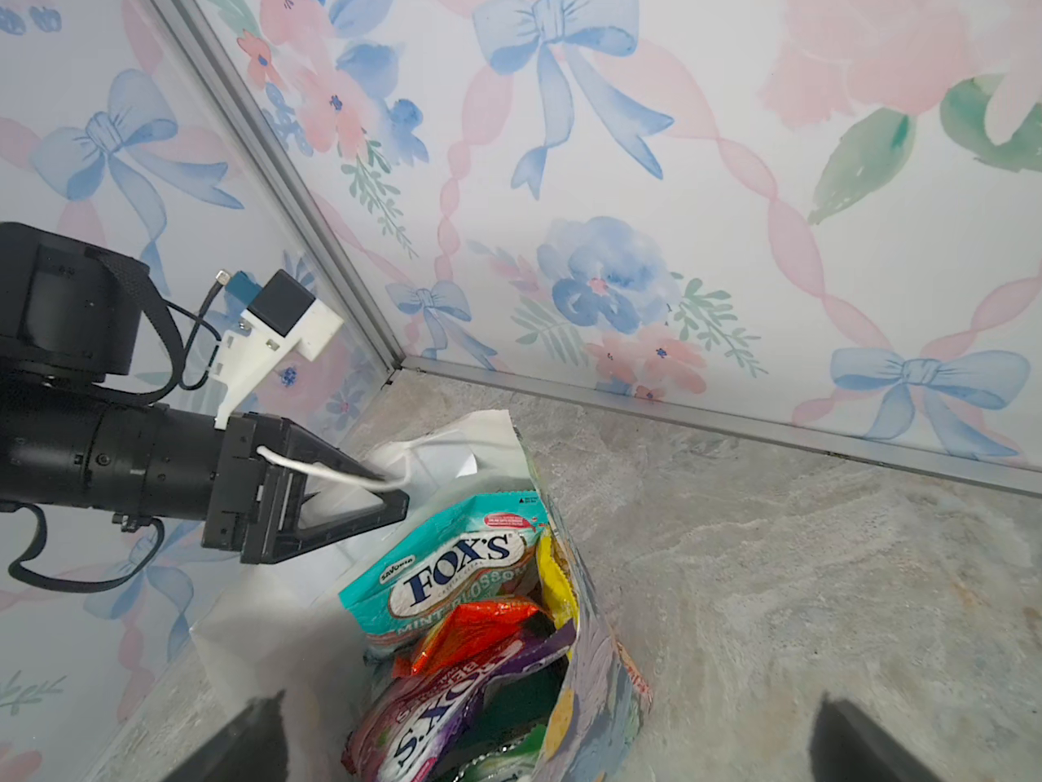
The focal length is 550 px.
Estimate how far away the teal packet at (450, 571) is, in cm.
37.9
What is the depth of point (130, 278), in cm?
28.9
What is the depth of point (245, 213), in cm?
66.4
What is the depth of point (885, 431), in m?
0.545
